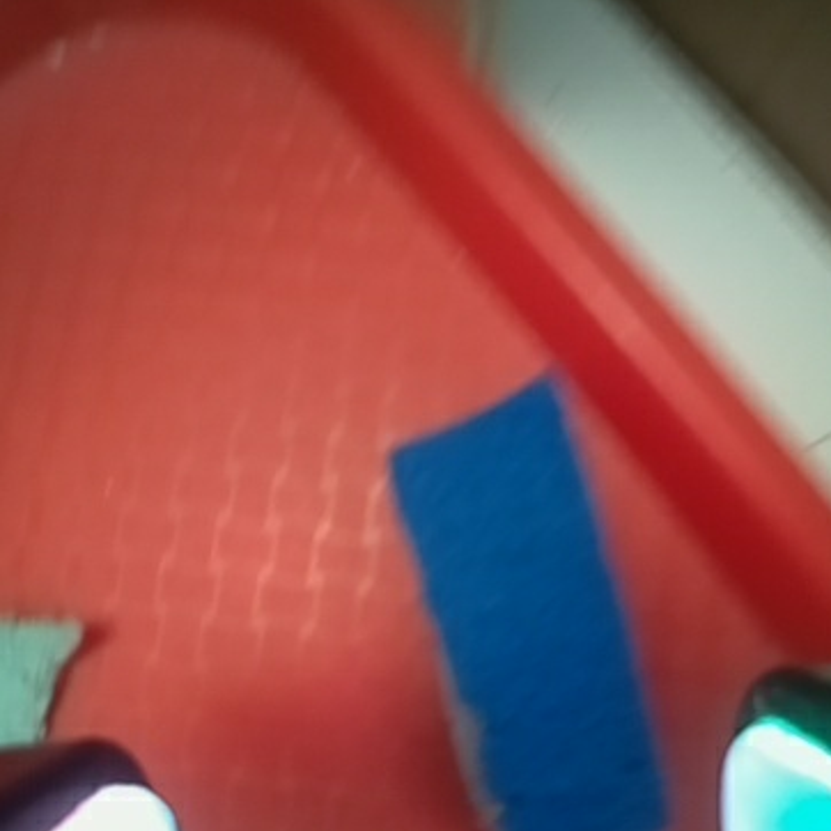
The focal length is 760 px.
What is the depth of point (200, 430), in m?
0.128
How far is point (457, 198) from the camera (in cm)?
12.7
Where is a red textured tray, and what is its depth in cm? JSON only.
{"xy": [141, 242], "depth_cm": 13.2}
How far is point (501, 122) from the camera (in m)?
0.124
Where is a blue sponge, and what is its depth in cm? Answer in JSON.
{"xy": [492, 494], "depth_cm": 12.7}
